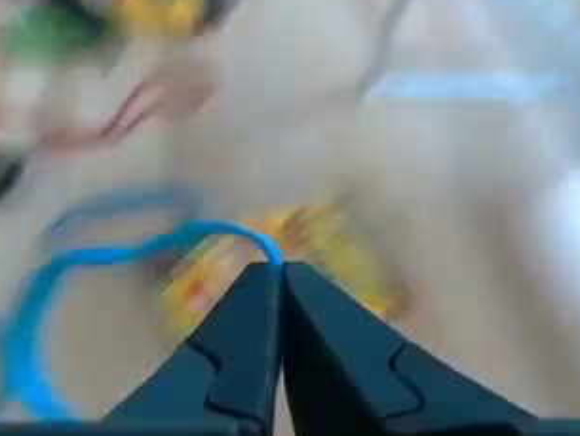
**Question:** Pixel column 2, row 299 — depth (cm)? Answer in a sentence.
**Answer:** In camera coordinates, pixel column 2, row 299 has a depth of 27.0 centimeters.

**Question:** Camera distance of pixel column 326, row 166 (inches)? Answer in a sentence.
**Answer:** Looking through the camera, pixel column 326, row 166 is about 14.2 inches away.

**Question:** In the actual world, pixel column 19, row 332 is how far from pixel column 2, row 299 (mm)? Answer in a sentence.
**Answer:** The real-world distance between pixel column 19, row 332 and pixel column 2, row 299 is approximately 19 millimeters.

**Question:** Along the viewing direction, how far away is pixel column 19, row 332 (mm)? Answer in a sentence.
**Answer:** From the lens, pixel column 19, row 332 is about 264 millimeters away.

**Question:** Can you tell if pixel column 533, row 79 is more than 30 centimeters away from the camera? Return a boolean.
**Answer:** True

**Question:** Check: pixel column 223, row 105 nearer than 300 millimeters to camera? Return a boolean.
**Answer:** False

